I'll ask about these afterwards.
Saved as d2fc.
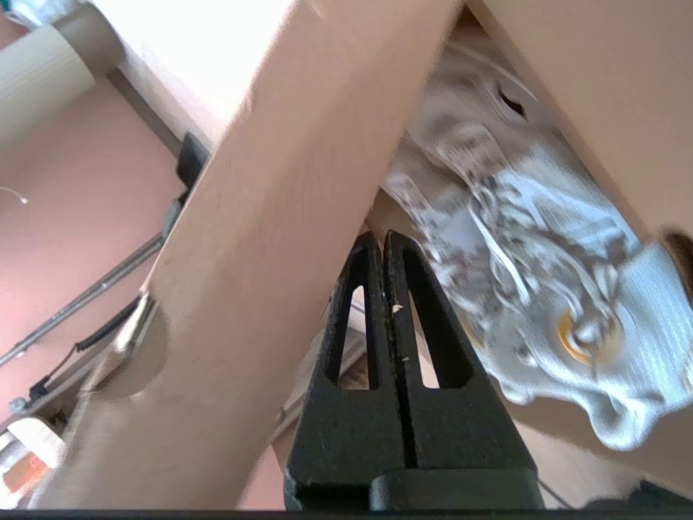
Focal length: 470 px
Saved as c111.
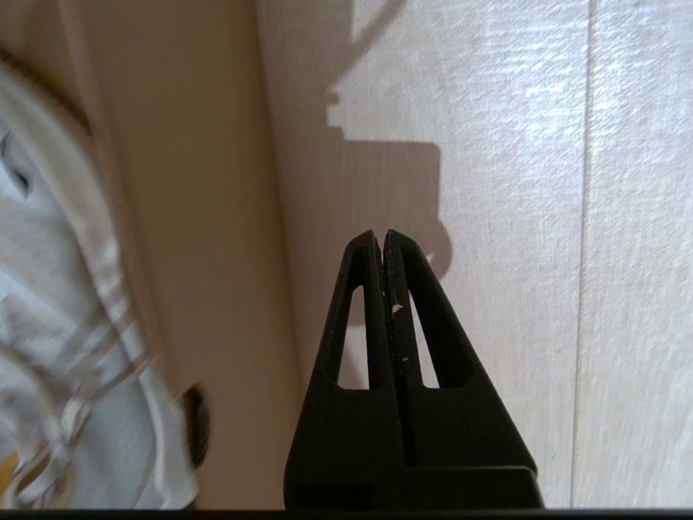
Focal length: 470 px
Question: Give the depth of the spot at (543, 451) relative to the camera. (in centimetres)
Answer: Approx. 27.8 cm.

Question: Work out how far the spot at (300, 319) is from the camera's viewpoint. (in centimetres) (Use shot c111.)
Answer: Approx. 25.2 cm.

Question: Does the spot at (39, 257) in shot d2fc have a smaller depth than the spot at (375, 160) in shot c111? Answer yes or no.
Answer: No.

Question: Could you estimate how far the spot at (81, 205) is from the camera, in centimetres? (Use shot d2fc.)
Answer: Approx. 139.8 cm.

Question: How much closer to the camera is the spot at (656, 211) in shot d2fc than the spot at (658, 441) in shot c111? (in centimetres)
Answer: 9.8 cm.

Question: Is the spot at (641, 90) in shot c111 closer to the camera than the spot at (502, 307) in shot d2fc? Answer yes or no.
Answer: Yes.

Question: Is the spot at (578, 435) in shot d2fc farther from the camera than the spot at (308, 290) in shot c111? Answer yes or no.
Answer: Yes.

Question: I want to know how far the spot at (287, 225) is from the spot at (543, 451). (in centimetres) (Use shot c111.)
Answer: Approx. 20.1 cm.

